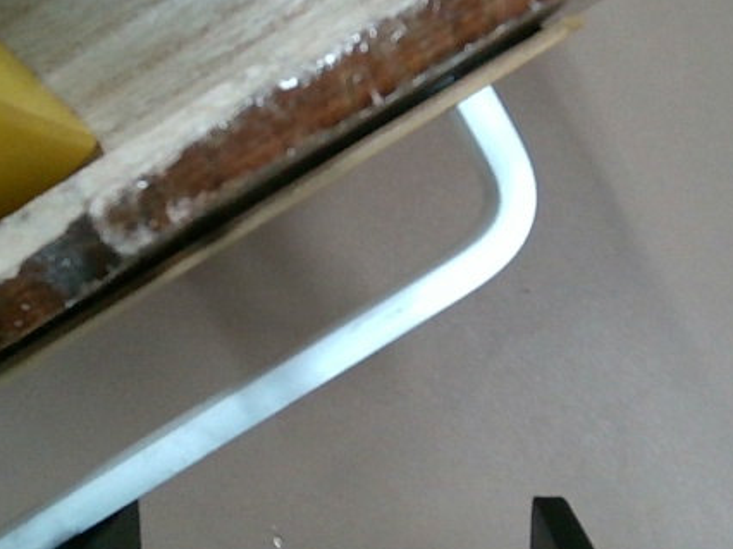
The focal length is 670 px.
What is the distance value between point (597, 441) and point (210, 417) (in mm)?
208

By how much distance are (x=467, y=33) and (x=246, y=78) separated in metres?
0.032

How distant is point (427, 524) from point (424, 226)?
0.125m

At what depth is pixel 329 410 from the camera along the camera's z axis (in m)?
0.275

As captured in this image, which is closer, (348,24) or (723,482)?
(348,24)

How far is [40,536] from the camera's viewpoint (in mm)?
121

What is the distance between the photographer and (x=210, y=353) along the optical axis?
272 millimetres

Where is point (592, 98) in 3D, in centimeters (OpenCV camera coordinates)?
(9.3, -7.2, 27.2)

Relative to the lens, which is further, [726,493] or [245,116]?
[726,493]

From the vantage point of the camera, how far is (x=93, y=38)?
0.181 metres

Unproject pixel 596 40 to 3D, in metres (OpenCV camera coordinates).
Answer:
(0.094, -0.096, 0.271)

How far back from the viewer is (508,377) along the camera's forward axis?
0.908 feet

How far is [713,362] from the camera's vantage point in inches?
11.00

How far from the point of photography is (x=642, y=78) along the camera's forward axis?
27.2cm

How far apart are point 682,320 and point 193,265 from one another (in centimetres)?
20.4

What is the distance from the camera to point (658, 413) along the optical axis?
0.918 feet

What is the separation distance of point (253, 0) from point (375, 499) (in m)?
0.197

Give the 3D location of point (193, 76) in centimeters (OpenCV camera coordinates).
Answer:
(-4.7, -5.4, 18.2)

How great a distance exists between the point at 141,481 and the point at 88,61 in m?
0.118

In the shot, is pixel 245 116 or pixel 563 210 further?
pixel 563 210

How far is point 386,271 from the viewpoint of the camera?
0.896ft
